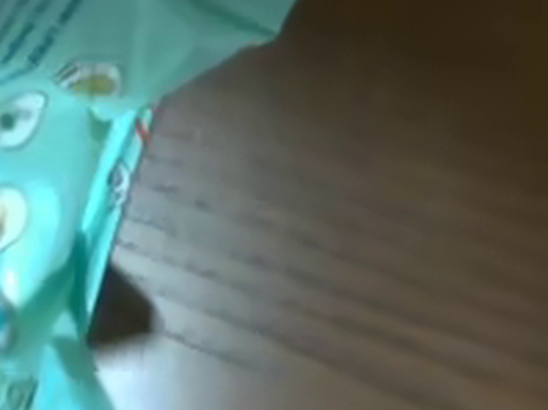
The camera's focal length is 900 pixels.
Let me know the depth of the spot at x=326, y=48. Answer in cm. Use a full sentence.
In camera coordinates, the spot at x=326, y=48 has a depth of 18.0 cm.
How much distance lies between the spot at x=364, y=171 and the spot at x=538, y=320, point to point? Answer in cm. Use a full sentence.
In the real scene, the spot at x=364, y=171 and the spot at x=538, y=320 are separated by 4.9 cm, point to point.
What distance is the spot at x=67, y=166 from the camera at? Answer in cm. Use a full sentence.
Looking through the camera, the spot at x=67, y=166 is about 15.6 cm away.
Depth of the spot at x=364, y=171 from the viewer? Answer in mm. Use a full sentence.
In camera coordinates, the spot at x=364, y=171 has a depth of 188 mm.
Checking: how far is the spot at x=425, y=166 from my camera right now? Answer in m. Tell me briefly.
The spot at x=425, y=166 is at a depth of 0.189 m.
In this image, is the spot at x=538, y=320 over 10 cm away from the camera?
Yes
